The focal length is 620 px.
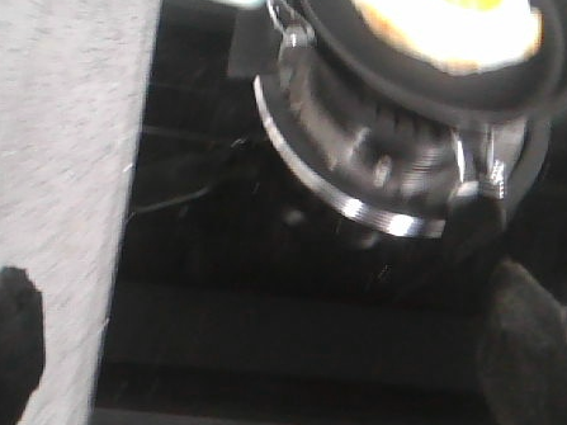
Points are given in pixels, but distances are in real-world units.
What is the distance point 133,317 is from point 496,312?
0.21 meters

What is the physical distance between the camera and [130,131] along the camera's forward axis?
32.4 cm

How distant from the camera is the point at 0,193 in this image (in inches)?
11.58

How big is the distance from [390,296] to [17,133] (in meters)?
0.20

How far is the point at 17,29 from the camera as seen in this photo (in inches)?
13.10

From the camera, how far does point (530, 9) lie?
0.33 meters

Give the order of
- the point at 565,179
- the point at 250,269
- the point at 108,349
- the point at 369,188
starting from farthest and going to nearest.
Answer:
the point at 565,179, the point at 369,188, the point at 250,269, the point at 108,349

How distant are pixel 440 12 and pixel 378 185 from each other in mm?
94

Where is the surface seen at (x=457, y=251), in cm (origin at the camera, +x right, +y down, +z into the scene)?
(9.4, 2.1, 33.9)

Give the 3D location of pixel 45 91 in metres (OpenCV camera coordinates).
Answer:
(-0.124, -0.063, 0.321)

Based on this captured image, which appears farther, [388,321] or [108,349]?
[388,321]

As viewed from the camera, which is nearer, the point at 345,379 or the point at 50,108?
the point at 345,379

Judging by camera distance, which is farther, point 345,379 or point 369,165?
point 369,165

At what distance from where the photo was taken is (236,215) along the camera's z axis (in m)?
0.32

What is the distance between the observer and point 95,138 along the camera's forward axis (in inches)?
12.48

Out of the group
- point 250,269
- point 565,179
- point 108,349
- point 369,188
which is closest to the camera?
point 108,349

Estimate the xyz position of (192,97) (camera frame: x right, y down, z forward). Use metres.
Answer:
(-0.050, -0.064, 0.341)

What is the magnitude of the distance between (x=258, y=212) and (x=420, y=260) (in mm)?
90

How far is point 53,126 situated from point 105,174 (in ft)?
0.12

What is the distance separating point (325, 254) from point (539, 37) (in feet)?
0.53

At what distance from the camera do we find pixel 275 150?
0.34 meters

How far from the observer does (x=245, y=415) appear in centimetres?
27.8

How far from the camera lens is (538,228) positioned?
35.8 centimetres
